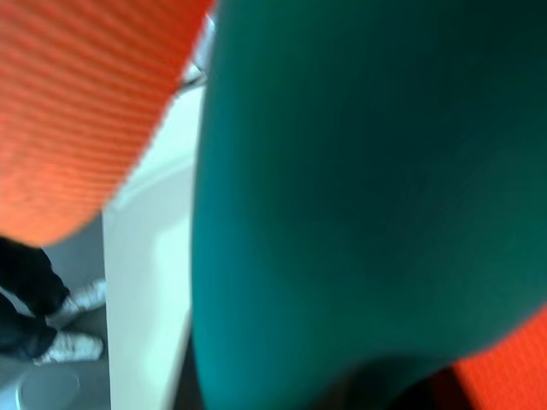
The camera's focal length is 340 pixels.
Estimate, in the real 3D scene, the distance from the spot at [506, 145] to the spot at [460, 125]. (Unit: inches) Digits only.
0.5

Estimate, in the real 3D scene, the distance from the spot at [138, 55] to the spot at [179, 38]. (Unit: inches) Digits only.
0.4

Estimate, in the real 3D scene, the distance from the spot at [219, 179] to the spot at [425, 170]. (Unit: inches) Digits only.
1.6

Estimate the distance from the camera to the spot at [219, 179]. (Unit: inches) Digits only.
1.7

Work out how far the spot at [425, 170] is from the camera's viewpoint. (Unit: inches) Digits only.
2.5

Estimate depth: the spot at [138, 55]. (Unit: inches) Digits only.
2.4

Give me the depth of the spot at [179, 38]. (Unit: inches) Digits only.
2.6

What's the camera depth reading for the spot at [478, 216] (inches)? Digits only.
2.6

